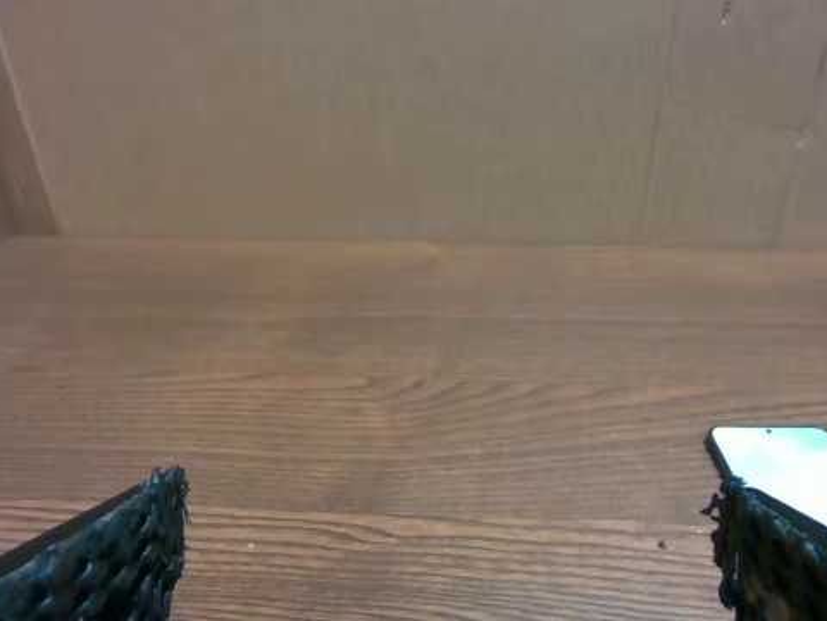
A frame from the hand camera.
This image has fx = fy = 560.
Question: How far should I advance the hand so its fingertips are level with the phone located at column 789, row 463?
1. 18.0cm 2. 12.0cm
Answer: 1

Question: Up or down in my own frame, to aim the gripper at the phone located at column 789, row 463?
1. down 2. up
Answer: 1

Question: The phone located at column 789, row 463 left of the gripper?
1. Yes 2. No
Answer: 2

